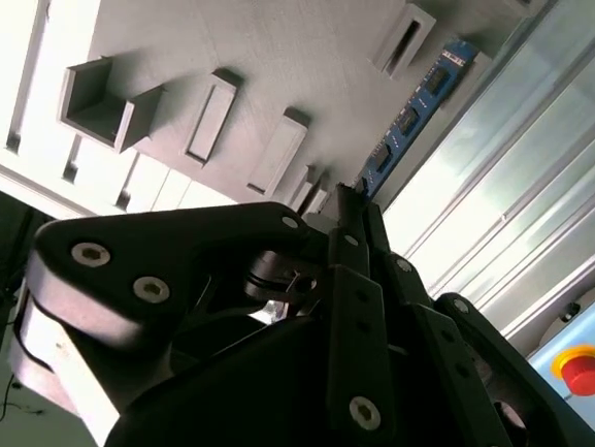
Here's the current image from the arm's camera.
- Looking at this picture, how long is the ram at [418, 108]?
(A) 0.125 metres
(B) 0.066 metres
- (B) 0.066 metres
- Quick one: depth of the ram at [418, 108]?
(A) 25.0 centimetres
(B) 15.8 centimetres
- (B) 15.8 centimetres
